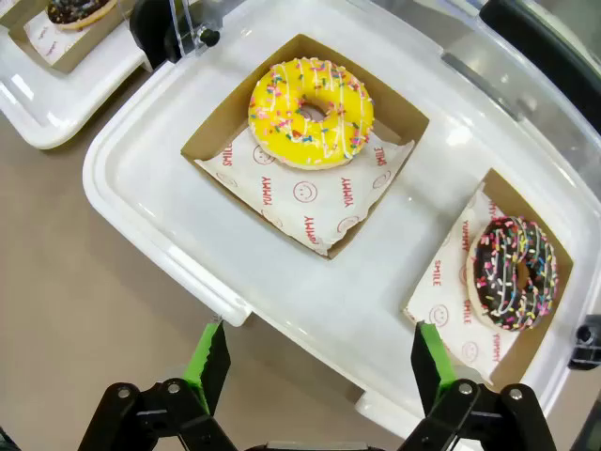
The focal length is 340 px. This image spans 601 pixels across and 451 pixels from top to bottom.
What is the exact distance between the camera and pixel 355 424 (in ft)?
0.778

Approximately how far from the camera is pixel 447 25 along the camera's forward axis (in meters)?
0.267

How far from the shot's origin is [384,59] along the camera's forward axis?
0.283m

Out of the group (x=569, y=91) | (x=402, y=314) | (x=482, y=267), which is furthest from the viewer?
(x=402, y=314)

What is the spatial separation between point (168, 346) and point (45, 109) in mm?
248

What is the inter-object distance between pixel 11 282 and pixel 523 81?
520 millimetres

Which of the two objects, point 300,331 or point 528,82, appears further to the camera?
point 528,82

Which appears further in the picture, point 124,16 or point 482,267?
point 124,16

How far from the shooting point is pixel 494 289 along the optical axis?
8.73 inches

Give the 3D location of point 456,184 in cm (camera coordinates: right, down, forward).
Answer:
(13.4, -4.3, 27.2)

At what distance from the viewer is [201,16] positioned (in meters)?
0.218

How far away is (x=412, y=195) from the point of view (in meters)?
0.265

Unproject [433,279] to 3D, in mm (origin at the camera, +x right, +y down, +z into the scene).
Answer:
(104, 36, 255)

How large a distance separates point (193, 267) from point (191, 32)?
17.4cm

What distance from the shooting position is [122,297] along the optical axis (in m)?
0.235

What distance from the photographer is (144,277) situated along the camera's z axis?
24.0 cm

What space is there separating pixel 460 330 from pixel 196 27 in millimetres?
316

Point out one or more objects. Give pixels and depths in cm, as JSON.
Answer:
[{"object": "chocolate sprinkled donut", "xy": [514, 274], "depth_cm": 22.6}, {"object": "yellow sprinkled donut", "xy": [312, 111], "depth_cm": 25.0}]
